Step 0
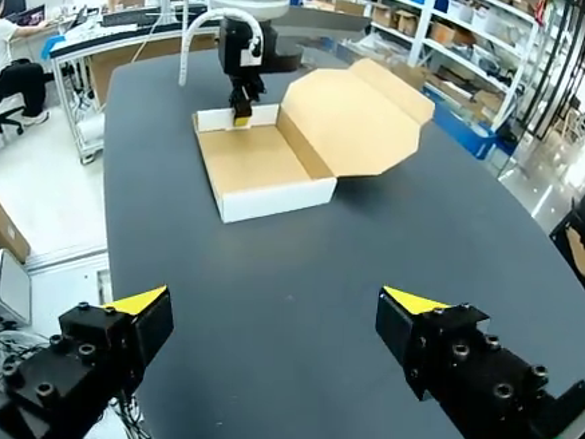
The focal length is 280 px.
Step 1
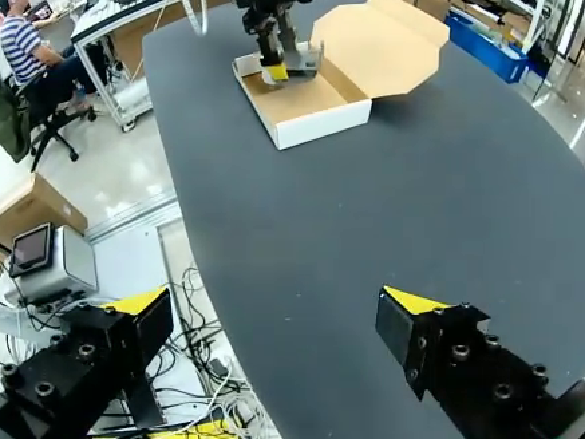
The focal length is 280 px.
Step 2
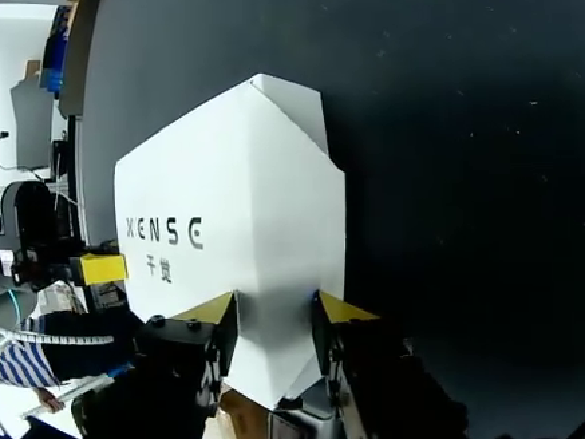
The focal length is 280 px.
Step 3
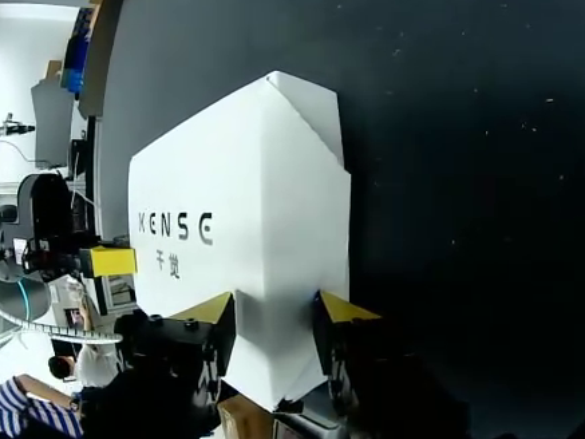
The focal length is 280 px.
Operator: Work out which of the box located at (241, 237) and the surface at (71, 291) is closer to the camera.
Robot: The box located at (241, 237)
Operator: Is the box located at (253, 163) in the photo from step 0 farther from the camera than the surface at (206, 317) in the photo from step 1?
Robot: No
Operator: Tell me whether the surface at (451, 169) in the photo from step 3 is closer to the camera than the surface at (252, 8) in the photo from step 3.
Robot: Yes
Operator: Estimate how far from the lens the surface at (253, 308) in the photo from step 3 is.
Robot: Roughly 10.6 centimeters
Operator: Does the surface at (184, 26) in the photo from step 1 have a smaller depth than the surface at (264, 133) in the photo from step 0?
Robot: No
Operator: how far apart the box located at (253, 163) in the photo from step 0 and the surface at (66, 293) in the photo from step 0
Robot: Roughly 96.6 centimeters
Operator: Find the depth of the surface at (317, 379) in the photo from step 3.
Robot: Roughly 11.9 centimeters
